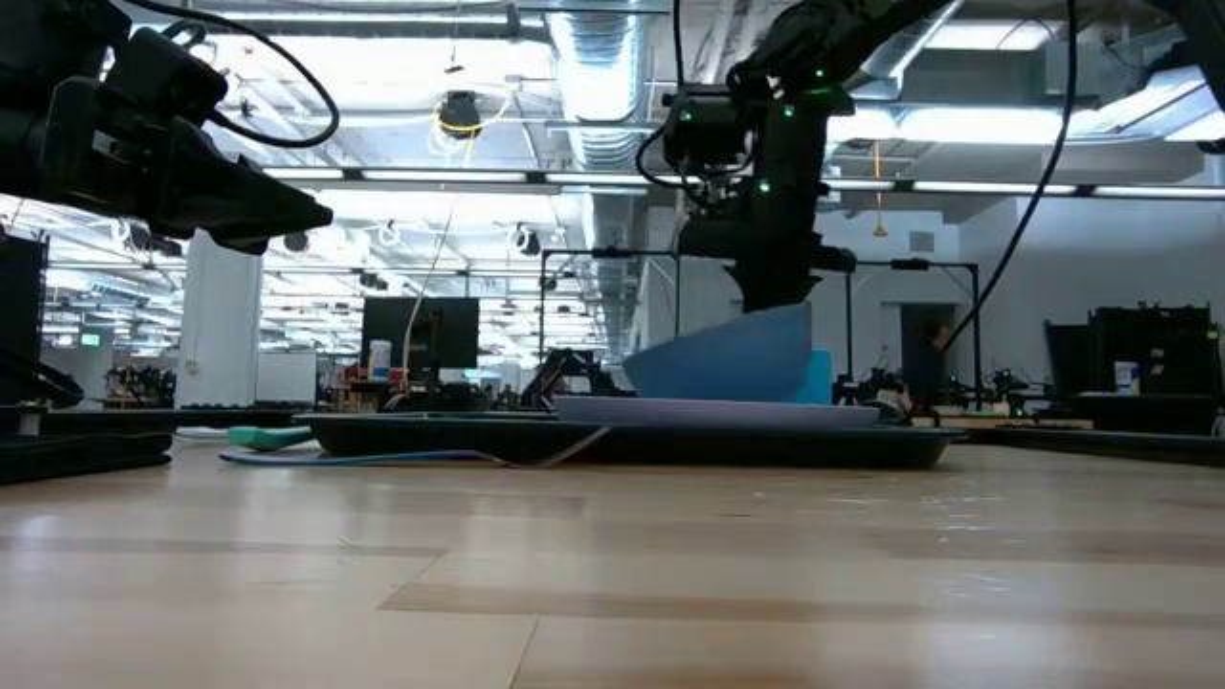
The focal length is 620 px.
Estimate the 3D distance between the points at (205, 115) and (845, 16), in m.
0.46
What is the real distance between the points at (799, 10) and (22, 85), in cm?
52.4
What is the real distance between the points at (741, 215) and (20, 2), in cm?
49.1
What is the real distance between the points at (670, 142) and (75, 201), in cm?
40.5
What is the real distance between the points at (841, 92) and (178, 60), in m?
0.45
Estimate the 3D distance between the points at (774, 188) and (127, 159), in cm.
42.5
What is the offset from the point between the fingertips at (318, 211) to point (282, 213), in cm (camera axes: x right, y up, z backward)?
-1.2, -0.6, 2.1
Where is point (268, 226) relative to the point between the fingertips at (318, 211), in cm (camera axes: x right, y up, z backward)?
-3.8, -0.7, -1.3
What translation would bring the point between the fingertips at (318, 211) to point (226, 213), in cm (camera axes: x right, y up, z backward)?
-3.9, -0.8, 3.1
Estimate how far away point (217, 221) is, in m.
0.36
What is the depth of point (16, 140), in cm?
35.5
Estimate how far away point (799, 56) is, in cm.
49.7
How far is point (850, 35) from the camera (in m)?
0.48
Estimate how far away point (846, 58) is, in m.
0.51
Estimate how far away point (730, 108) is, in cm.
51.4
